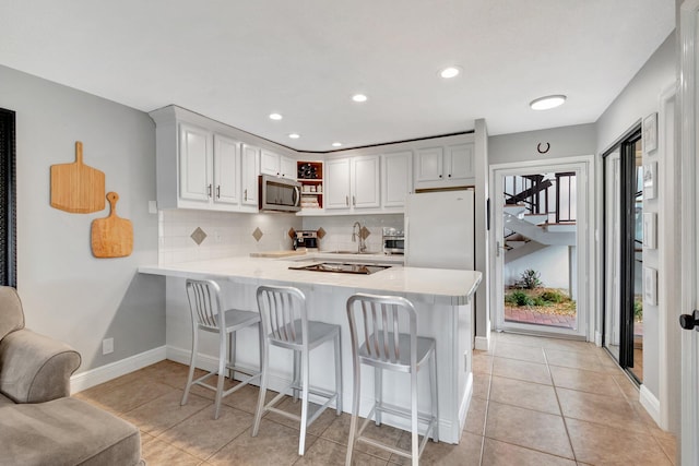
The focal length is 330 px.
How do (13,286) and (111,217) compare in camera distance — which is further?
(111,217)

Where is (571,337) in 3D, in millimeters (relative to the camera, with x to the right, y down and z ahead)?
(2491, 1175, 3650)

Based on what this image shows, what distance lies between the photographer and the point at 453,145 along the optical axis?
375 cm

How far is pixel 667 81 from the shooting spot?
194cm

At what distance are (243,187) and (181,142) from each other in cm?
79

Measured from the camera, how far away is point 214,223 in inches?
144

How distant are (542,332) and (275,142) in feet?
12.9

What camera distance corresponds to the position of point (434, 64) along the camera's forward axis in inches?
86.0

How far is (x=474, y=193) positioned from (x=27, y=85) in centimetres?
374

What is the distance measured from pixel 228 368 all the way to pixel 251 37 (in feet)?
7.50

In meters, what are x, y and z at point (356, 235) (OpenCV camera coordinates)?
(0.10, 0.03, 4.73)

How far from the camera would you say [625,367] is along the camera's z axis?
2814 mm

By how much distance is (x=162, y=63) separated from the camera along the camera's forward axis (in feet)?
7.03

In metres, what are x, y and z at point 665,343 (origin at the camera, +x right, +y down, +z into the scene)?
(1.91, 0.67, 1.97)

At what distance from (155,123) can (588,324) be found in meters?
4.90

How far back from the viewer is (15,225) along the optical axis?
2.19 m

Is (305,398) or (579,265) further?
(579,265)

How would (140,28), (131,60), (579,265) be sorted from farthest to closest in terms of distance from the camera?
(579,265) > (131,60) > (140,28)

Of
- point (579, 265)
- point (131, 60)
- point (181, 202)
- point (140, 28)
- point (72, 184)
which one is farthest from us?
point (579, 265)

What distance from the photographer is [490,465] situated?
1.72 m

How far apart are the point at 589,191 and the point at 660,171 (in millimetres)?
1545

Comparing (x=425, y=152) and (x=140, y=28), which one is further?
(x=425, y=152)

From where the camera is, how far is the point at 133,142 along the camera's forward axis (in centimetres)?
290
